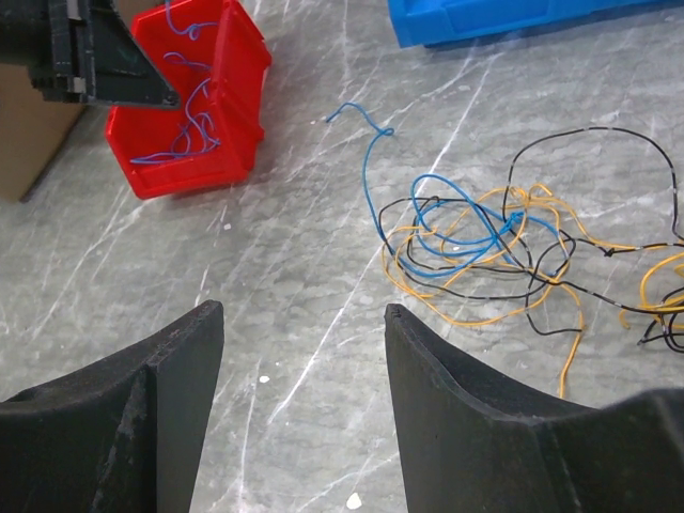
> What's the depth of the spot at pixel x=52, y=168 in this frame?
about 548 mm
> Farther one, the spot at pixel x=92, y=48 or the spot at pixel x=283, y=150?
the spot at pixel x=283, y=150
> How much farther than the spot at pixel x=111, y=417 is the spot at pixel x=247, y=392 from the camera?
about 283 mm
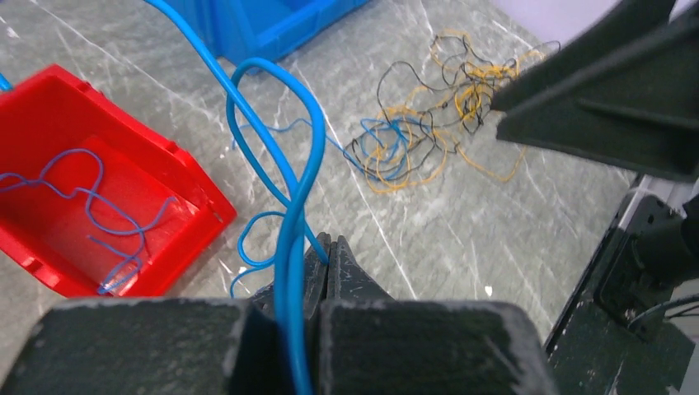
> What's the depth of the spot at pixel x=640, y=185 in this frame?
about 479 mm
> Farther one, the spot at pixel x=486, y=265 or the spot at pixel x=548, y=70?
the spot at pixel x=486, y=265
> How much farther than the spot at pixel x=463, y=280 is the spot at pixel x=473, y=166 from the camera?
about 69 mm
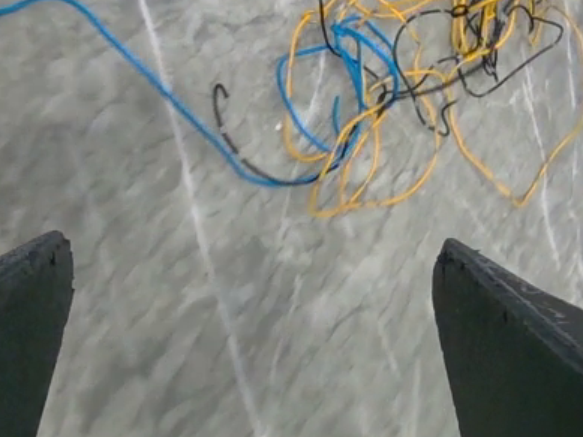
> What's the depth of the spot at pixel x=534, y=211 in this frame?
about 380 mm
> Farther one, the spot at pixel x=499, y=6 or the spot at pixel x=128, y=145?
the spot at pixel x=499, y=6
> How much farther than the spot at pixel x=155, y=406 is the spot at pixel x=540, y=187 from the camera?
about 139 mm
